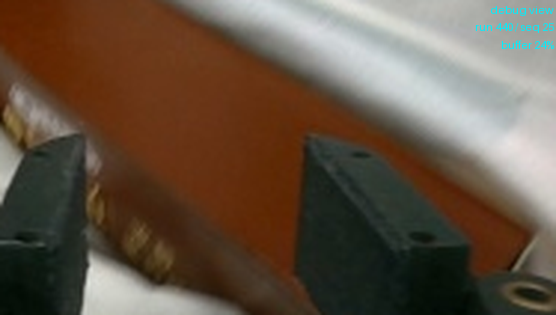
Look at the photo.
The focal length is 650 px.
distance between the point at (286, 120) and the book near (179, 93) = 2.7 cm
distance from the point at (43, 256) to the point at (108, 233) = 11.0 cm
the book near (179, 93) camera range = 16.2 cm
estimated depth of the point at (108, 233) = 17.3 cm
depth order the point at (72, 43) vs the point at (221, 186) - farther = the point at (72, 43)
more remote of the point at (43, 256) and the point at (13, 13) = the point at (13, 13)
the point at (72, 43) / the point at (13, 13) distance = 2.4 cm
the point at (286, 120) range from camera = 16.1 cm
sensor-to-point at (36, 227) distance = 6.8 cm
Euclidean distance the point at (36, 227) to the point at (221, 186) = 7.7 cm
